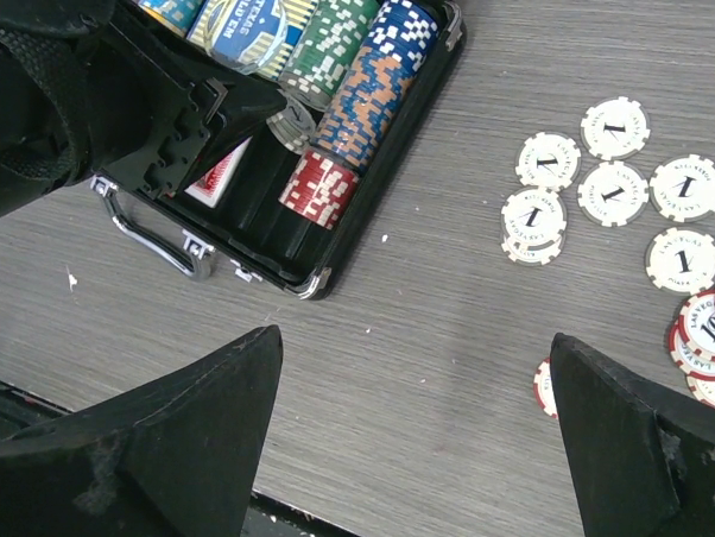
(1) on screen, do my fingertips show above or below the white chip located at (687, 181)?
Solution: below
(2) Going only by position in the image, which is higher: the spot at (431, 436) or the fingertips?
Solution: the fingertips
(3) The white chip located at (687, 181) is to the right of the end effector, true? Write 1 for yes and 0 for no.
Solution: 1
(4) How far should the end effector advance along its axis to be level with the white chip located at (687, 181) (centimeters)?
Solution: 15.0
